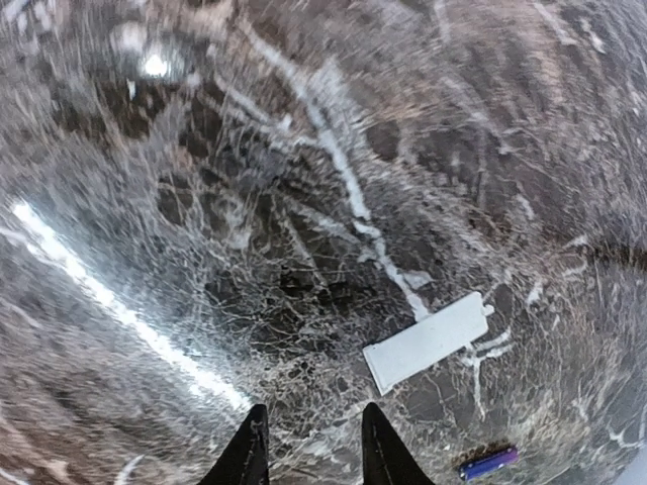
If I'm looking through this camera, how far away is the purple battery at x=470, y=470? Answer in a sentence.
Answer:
The range from the camera to the purple battery at x=470, y=470 is 167mm.
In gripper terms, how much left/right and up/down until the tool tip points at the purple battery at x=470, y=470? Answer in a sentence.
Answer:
For the TCP to aim directly at the purple battery at x=470, y=470, the required in-plane correction is 96mm right and 110mm down.
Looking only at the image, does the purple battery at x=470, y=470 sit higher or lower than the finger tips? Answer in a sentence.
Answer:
The purple battery at x=470, y=470 is lower in the image.
